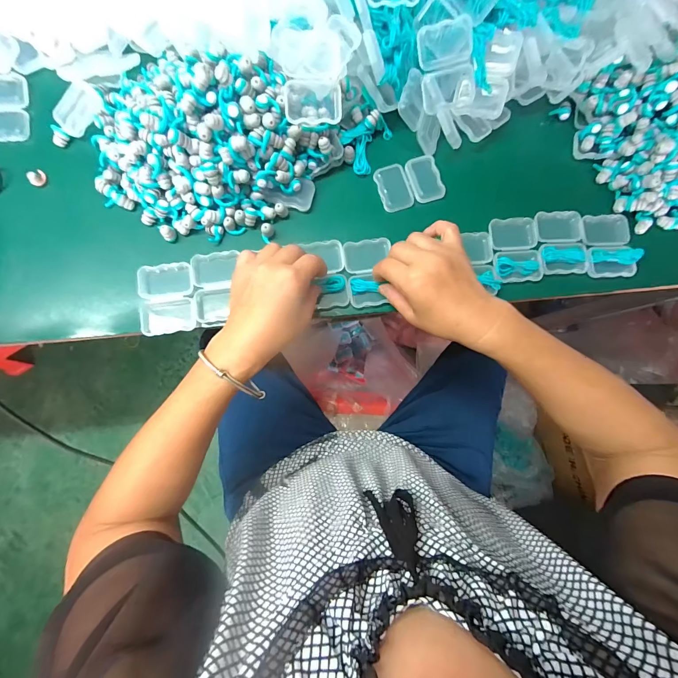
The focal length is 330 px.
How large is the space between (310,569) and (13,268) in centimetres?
44.0

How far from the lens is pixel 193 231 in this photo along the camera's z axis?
0.37 meters

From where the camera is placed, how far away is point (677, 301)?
663mm

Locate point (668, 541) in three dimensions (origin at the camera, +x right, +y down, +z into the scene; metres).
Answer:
(0.218, 0.134, 0.216)

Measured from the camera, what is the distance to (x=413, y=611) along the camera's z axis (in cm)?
20.0

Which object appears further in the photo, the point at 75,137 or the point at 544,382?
the point at 75,137

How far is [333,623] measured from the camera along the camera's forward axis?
196 millimetres

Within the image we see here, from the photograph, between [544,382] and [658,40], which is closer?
[544,382]

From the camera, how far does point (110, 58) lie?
0.38 meters

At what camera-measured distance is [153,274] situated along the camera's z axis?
0.36 metres

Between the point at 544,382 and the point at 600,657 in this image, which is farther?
the point at 544,382

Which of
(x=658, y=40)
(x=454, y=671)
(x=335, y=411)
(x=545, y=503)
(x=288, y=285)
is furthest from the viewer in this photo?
(x=545, y=503)

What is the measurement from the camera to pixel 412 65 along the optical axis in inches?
13.90

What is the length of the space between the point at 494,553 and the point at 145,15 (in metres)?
0.64

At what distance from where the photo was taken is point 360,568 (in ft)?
0.77

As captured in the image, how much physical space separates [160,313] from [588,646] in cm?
42.1

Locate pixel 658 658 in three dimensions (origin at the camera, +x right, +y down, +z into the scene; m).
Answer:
(0.172, 0.172, 0.175)

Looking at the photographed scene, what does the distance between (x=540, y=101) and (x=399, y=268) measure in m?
0.33

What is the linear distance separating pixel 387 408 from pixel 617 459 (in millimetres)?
345

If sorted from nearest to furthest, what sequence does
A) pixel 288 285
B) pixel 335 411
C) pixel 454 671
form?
pixel 454 671
pixel 288 285
pixel 335 411

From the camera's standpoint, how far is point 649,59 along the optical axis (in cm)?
35.8

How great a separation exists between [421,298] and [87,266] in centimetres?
36.5

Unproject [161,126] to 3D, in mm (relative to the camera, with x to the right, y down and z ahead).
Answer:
(-167, -200, 308)
